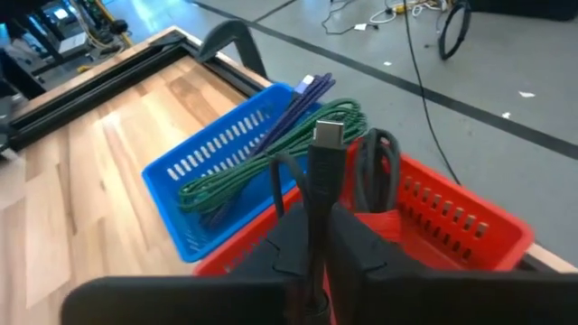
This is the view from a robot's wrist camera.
1. For this image, is the camera closer to the spot at pixel column 54, row 259 or not, when compared with the spot at pixel column 252, row 78?
Options: Yes | No
Yes
2. Say which is more distant from the camera: the spot at pixel column 287, row 119 or the spot at pixel column 49, row 159.
Options: the spot at pixel column 287, row 119 | the spot at pixel column 49, row 159
the spot at pixel column 49, row 159
3. Which lies at a shorter distance from the camera: the spot at pixel column 116, row 162 or the spot at pixel column 366, row 210?
Options: the spot at pixel column 116, row 162 | the spot at pixel column 366, row 210
the spot at pixel column 366, row 210
4. Depth reading at the spot at pixel column 362, row 49?
Options: 720.4 centimeters | 378.2 centimeters | 198.5 centimeters | 1372.4 centimeters
198.5 centimeters
5. Report the point-to-point distance between the spot at pixel column 116, row 162 and the spot at pixel column 287, row 119.
Options: 36.3 centimeters | 25.1 centimeters
25.1 centimeters
6. If you stretched a string from the spot at pixel column 54, row 259 straight to the spot at pixel column 252, row 78, how long would it be?
Options: 49.9 centimeters | 29.0 centimeters | 85.8 centimeters
29.0 centimeters
